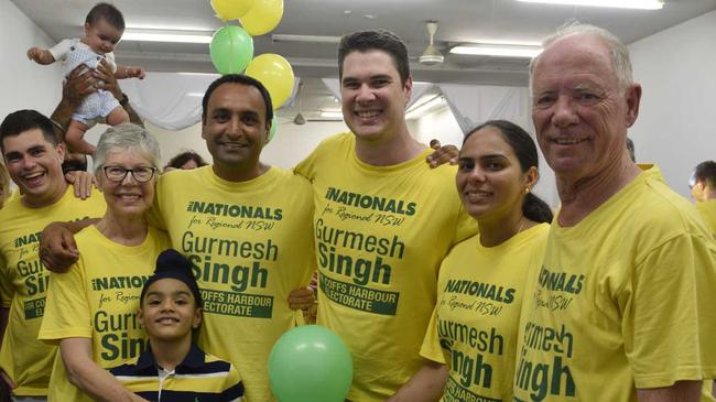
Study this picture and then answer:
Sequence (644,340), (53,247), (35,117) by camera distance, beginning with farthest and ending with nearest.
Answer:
(35,117)
(53,247)
(644,340)

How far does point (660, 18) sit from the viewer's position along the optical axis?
26.6 feet

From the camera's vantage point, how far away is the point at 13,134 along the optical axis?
2.64 meters

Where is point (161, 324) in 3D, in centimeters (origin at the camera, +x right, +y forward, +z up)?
(-64, 213, -40)

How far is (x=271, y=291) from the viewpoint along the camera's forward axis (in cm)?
229

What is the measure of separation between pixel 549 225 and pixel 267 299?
0.99m

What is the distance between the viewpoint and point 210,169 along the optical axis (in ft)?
8.09

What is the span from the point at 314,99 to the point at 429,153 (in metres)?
12.3

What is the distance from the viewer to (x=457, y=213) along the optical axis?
219 centimetres

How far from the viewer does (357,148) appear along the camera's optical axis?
2.36 m

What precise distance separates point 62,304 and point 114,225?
32 cm

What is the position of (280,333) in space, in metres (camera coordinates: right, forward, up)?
(-0.27, 2.31, -0.47)

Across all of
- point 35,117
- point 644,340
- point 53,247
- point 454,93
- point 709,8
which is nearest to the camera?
point 644,340

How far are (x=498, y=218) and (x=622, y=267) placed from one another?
0.74m

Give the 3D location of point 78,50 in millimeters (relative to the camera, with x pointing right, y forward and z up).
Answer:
(-1696, 3971, 916)

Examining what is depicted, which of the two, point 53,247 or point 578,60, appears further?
point 53,247

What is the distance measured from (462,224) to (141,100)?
28.0 ft

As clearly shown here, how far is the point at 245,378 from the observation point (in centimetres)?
227

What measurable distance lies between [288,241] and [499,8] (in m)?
6.18

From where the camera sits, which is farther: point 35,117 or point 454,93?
point 454,93

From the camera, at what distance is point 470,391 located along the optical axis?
6.06 feet

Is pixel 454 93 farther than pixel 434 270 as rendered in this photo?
Yes

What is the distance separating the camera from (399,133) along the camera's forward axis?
2299 millimetres
